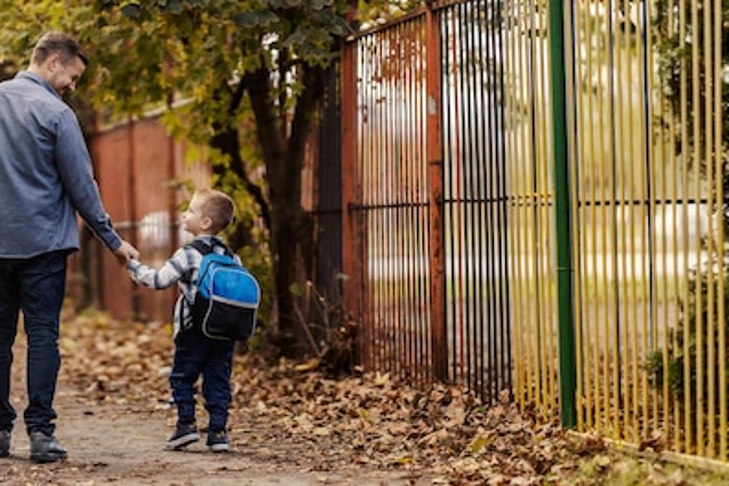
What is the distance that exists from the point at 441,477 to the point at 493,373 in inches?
69.1

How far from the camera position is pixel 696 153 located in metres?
7.06

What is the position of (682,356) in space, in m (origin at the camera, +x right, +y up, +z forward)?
(1.29, -0.46, 7.25)

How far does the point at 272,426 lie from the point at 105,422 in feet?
3.61

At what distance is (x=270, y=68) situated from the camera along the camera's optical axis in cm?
1247

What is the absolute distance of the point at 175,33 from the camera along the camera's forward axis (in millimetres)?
11973

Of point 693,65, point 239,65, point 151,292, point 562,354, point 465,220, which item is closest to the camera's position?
point 693,65

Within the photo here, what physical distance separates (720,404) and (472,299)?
3.03 metres

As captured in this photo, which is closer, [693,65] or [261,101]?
[693,65]

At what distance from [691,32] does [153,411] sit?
4941 mm

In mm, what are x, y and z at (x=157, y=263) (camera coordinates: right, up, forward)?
(-2204, -215, 18807)

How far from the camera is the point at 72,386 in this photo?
42.4ft

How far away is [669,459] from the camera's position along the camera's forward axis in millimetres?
7205

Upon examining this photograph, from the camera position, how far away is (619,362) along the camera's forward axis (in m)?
7.81

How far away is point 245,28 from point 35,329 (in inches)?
135

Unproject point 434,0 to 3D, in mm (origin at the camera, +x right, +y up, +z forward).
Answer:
(403, 1402, 10283)

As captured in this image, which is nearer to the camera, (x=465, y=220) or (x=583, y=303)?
(x=583, y=303)

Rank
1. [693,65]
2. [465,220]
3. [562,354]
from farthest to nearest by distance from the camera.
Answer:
[465,220]
[562,354]
[693,65]

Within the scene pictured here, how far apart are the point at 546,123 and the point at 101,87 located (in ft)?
18.2

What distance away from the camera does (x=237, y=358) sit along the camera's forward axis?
44.1 feet

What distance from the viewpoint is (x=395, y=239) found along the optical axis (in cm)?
1105

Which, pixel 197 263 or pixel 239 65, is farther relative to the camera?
pixel 239 65

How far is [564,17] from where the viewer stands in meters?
8.30
